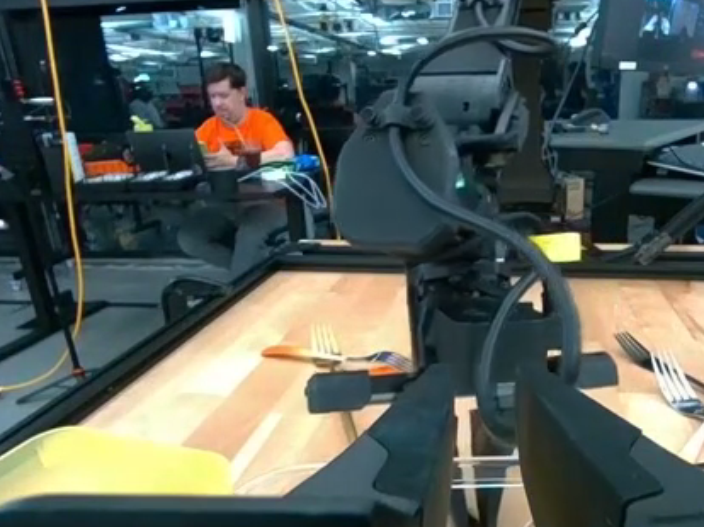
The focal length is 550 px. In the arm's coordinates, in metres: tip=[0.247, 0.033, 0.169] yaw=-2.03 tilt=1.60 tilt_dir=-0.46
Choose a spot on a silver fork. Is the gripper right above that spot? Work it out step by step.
Silver fork: at (675, 388)
Going straight down, the gripper lands: below the image
Offset right in the image: about 0.191 m
Offset up in the image: about 0.311 m
Image right, in the arm's axes = (cos(yaw), sin(yaw)) = (cos(-2.03), sin(-2.03)) = (-0.443, -0.896)
Image up, in the arm's axes = (-sin(yaw), cos(yaw)) = (0.896, -0.443)
Move = offset right * image right + offset up * image up = 0.191 * (-0.443, -0.896) + 0.311 * (0.896, -0.443) = (0.194, -0.309) m
New position = tip + move = (0.247, 0.033) + (0.194, -0.309) = (0.441, -0.276) m
Distance to move = sqrt(0.194^2 + (-0.309)^2) = 0.365 m
Lined up (within 0.02 m)? 0.365 >= 0.02, so no
